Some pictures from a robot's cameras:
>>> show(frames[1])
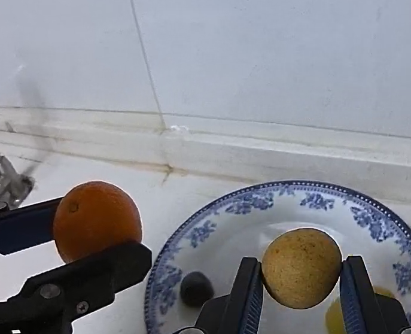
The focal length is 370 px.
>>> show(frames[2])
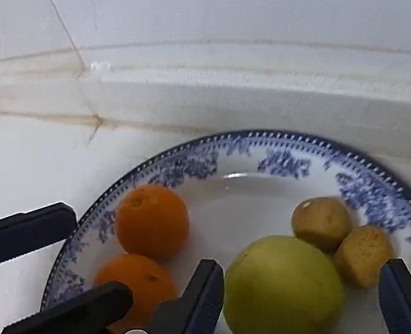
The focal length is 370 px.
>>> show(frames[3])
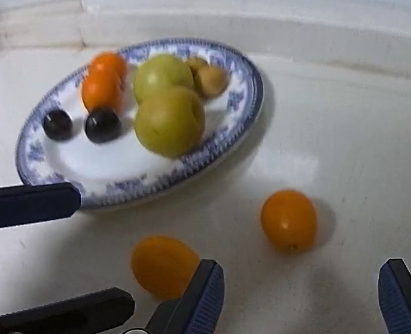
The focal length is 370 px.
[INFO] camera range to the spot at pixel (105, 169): 0.269 metres.
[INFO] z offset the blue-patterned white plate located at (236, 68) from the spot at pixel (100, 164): 0.042 metres.
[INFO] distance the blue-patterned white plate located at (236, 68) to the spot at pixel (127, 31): 0.165 metres.
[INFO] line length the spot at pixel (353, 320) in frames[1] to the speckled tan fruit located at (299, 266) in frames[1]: 0.025 metres.
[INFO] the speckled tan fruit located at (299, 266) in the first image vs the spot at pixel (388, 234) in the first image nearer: The speckled tan fruit located at (299, 266) in the first image.
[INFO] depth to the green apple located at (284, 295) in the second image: 0.119 metres.
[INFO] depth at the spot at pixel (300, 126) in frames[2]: 0.206 metres.
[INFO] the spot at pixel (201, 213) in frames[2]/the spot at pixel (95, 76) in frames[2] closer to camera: The spot at pixel (201, 213) in frames[2].
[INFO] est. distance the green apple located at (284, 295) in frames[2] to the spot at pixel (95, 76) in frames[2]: 0.212 metres.
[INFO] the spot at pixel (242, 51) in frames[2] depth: 0.200 metres.
